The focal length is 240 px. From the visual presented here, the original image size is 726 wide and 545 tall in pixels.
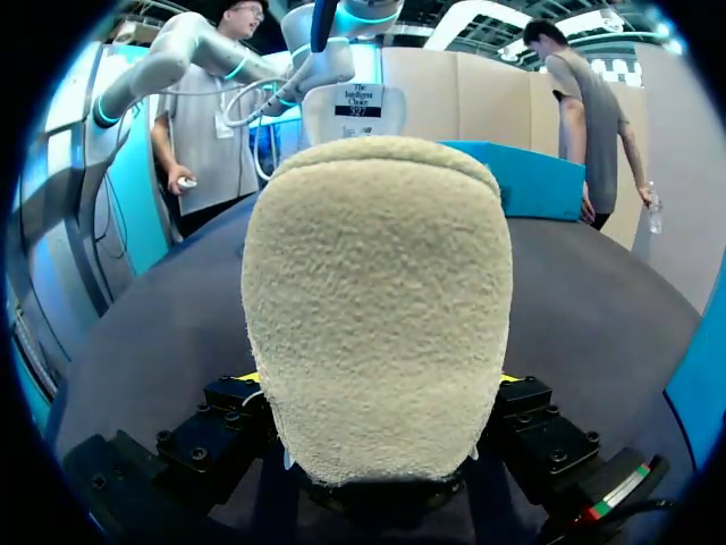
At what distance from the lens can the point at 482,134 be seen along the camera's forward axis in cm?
169.6

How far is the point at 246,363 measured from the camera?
0.467 ft

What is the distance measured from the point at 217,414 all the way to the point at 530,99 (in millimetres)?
2716

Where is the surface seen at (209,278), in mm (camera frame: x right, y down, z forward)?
(-216, 0, 249)

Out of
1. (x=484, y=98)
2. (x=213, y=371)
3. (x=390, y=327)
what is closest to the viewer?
(x=390, y=327)

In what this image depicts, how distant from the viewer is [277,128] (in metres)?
1.550

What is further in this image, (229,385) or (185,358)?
(185,358)

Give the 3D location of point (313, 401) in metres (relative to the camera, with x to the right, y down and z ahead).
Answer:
(-0.016, 0.030, 0.052)

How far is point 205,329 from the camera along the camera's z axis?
17.0cm

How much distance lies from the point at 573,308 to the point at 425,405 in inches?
8.48

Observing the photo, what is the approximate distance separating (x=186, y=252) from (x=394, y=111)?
427mm

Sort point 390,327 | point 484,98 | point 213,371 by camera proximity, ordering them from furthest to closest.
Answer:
point 484,98
point 213,371
point 390,327

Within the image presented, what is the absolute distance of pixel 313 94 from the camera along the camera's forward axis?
128 millimetres

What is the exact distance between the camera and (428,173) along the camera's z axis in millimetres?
49

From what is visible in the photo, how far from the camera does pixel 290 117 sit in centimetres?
145.5

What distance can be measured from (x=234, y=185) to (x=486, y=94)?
209.8 centimetres

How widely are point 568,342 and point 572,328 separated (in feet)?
0.066

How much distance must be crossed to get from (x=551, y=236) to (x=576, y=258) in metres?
0.079

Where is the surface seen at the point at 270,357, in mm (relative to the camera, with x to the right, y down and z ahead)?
(-28, 20, 55)

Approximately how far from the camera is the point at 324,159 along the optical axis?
50 mm

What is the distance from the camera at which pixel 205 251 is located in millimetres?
330

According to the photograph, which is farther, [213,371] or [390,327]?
[213,371]
